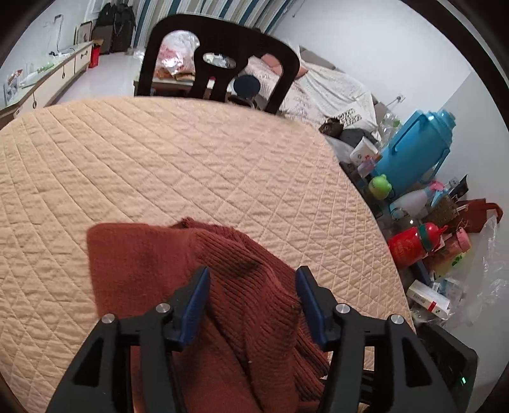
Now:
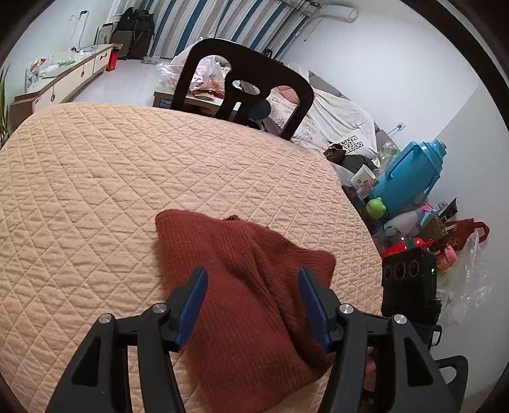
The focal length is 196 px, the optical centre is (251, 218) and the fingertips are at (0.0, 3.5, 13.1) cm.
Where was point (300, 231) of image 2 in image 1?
[284, 226]
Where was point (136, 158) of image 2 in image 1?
[81, 161]
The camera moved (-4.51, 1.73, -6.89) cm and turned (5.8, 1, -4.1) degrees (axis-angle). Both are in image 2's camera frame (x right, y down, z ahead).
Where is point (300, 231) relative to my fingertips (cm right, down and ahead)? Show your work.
Same point in image 1: (284, 226)
Lens distortion: small
With the camera's turn undone = (284, 226) rotated by (-5.8, -1, 4.1) degrees = (279, 248)
Disparity in x = 279 - 300 = -21 px
Pixels from centre = 279 - 251 = 28 px
Depth = (focal length * move right - pixels from centre * move ahead) / disparity = (196 * (-4.51) - 28 * (-6.89)) / (-21) = (-883.96 - (-192.92)) / (-21) = -691.04 / (-21) = 32.9 cm
Right of the camera ~ 8.5 cm
Down from the camera ~ 2.1 cm
From the fingertips = (right, down, depth) - fingertips = (8.5, 2.1, 32.9) - (0.0, 3.5, 13.1) = (8.5, -1.4, 19.8) cm
Between the fingers? no
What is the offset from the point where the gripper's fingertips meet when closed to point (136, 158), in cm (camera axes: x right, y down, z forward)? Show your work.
Same point in image 1: (81, 161)
Lens distortion: too large to triangulate
Depth ~ 24.1 cm
Right of the camera ~ -16.6 cm
Down from the camera ~ -8.8 cm
From the fingertips = (right, down, depth) - fingertips = (-16.6, -8.8, 24.1) - (0.0, 3.5, 13.1) = (-16.6, -12.3, 11.0) cm
Between the fingers? no
